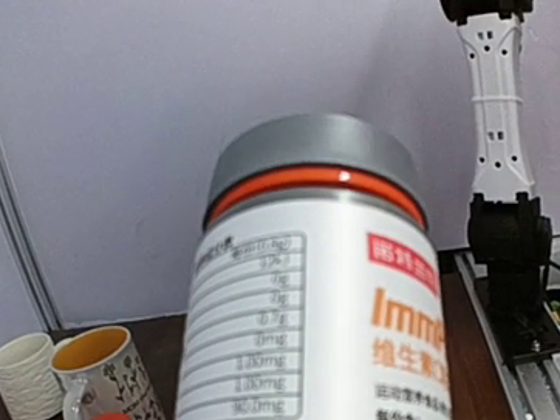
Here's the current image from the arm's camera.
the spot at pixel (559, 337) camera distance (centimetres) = 47.7
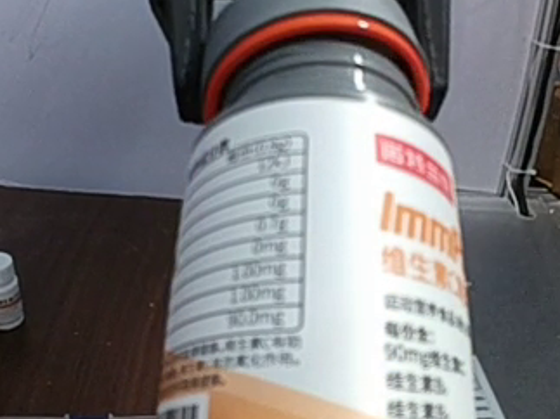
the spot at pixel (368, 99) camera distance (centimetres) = 9.3
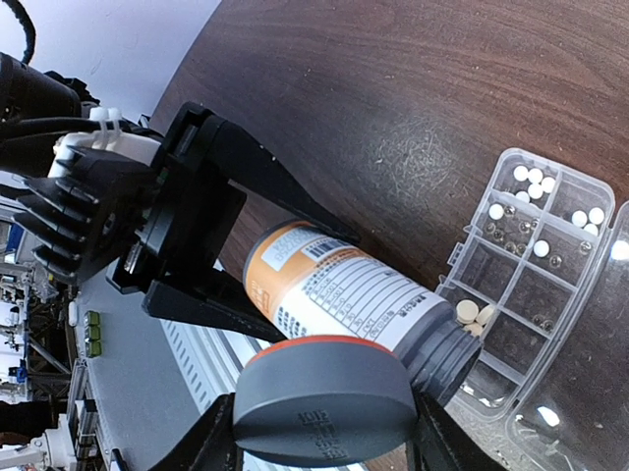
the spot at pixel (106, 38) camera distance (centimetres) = 46.3
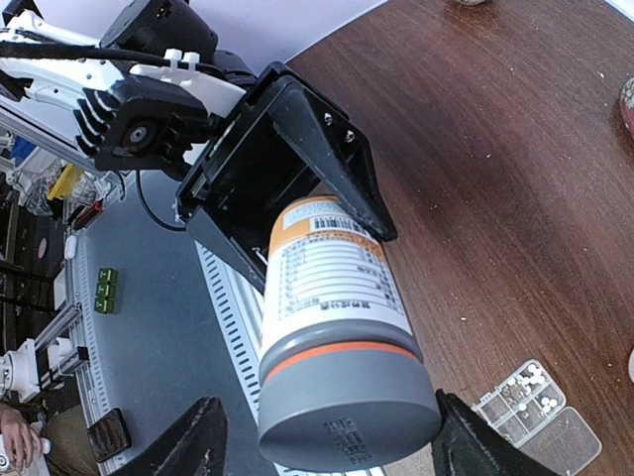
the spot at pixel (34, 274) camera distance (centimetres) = 239.8
